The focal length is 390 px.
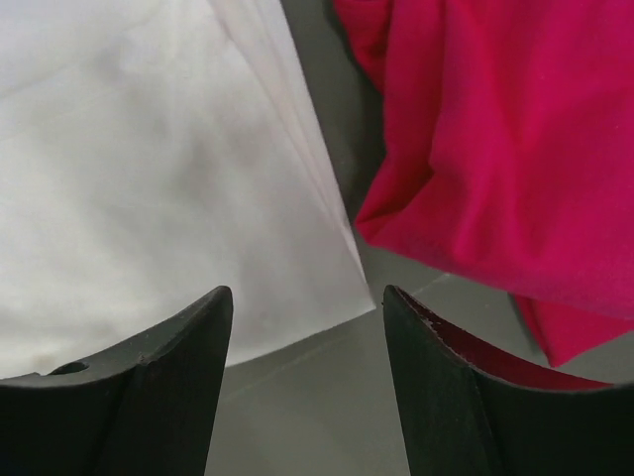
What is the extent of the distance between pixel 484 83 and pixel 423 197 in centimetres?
4.0

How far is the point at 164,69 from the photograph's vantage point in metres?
0.148

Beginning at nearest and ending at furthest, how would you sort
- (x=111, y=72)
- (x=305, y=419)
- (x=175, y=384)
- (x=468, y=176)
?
1. (x=175, y=384)
2. (x=468, y=176)
3. (x=111, y=72)
4. (x=305, y=419)

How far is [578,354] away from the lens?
0.182 m

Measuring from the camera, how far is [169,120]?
15.2 centimetres

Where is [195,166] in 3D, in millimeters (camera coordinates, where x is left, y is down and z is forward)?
(49, -30, 156)

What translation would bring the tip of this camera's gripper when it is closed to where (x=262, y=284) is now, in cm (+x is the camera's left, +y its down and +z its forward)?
(2.0, -0.2, 1.8)

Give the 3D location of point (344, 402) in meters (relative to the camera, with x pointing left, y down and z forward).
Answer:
(-0.013, 0.078, 0.189)

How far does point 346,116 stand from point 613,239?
104mm

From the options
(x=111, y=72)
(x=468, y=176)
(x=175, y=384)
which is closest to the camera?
(x=175, y=384)

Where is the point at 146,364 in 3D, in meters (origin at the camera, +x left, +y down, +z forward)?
(0.033, 0.024, 0.075)

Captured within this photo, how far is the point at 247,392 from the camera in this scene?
183 millimetres

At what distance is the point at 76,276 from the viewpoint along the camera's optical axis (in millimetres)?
161

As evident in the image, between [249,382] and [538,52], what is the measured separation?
172mm

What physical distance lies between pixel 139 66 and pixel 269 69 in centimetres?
5.0

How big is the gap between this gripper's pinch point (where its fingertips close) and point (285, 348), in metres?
0.045

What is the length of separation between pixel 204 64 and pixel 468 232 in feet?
0.379

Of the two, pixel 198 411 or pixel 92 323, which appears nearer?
pixel 198 411

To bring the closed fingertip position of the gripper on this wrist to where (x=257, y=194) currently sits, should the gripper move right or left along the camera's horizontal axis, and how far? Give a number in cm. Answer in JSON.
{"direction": "left", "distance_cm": 2.1}

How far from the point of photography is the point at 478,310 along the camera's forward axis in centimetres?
18.6

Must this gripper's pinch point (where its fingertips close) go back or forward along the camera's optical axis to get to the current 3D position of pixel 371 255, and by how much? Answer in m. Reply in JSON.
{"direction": "forward", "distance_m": 0.027}

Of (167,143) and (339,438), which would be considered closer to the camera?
(167,143)

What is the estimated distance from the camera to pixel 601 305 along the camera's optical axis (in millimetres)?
137

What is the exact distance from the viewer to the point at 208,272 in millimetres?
165

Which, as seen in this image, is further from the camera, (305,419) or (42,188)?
(305,419)

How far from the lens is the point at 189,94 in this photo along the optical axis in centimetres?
15.1

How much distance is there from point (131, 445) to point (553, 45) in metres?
0.150
